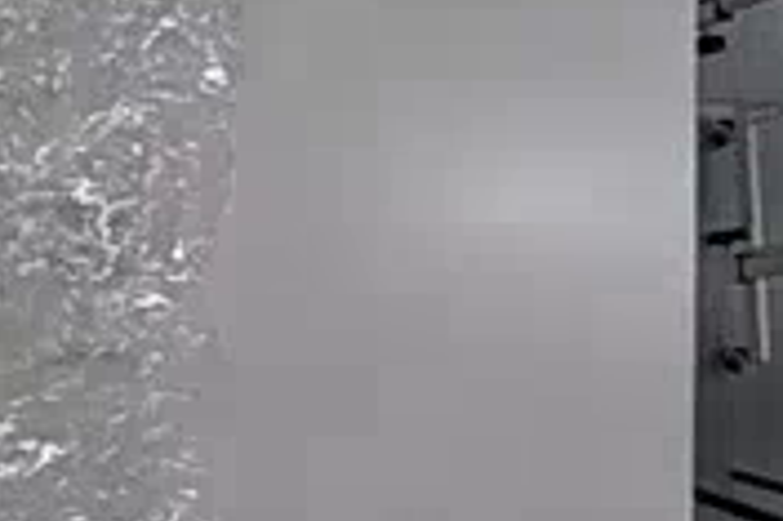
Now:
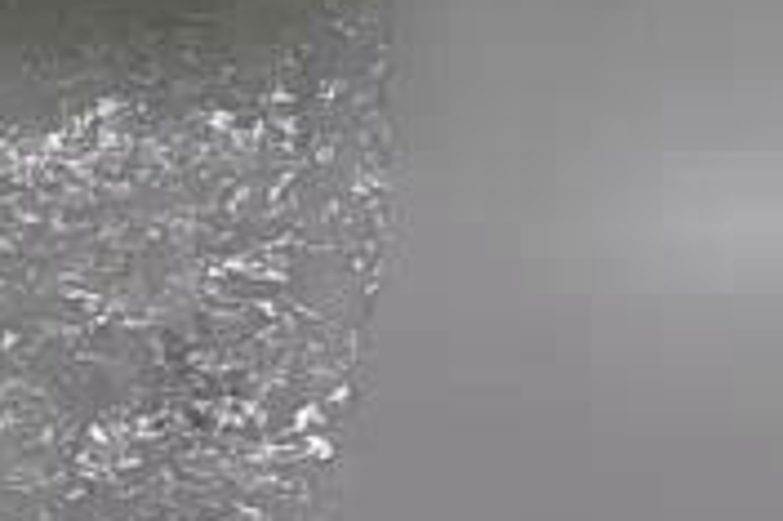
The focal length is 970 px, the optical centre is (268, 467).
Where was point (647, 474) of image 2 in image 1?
[322, 443]
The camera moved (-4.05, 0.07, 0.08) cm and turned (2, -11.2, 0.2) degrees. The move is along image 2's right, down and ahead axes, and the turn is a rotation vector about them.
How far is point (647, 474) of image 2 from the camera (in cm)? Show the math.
Same point in image 1: (322, 443)
Lens distortion: small
Without the rotation = (322, 443) rotated by (-2, 11.2, -0.2) degrees = (517, 476)
Shift in x = 517 - 647 = -130 px
Pixels from centre = 517 - 268 = 249 px
Depth = (focal length * move right - pixels from centre * move ahead) / shift = (970 * (-4.05) - 249 * 0.08) / (-130) = (-3928.5 - 19.92) / (-130) = -3948.42 / (-130) = 30.4 cm
